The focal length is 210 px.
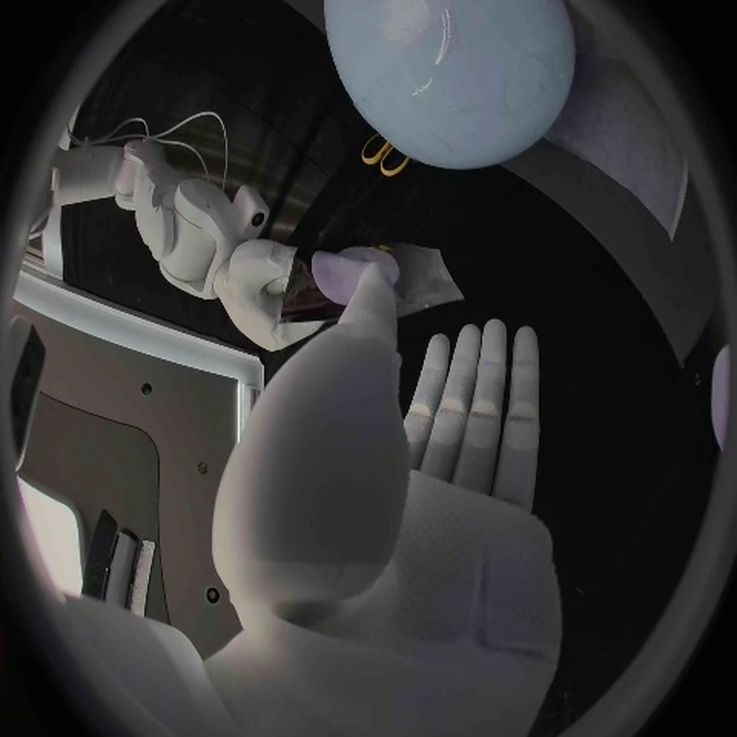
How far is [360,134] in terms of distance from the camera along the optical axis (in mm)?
796

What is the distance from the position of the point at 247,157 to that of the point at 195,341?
111.0 centimetres

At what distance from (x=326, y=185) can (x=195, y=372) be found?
131.4 centimetres

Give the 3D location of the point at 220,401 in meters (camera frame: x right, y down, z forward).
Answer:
(-1.061, 0.184, 1.253)

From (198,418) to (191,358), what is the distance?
0.379 meters

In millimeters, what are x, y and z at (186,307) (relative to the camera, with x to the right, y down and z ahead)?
(-1297, -347, 1118)

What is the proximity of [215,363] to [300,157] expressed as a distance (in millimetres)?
1272

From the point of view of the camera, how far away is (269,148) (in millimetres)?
777

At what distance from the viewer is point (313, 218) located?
1.072 m

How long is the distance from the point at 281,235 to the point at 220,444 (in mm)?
1141

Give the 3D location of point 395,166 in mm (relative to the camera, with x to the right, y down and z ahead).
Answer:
(46, -297, 313)

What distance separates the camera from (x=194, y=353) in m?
1.218

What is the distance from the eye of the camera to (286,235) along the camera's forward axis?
1.122 meters

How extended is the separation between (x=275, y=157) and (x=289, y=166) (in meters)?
0.088

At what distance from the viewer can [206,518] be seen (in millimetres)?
875

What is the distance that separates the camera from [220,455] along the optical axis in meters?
1.103

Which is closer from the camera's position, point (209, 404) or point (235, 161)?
point (235, 161)

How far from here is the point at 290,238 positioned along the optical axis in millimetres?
1109

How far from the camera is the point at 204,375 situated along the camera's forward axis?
4.029 ft
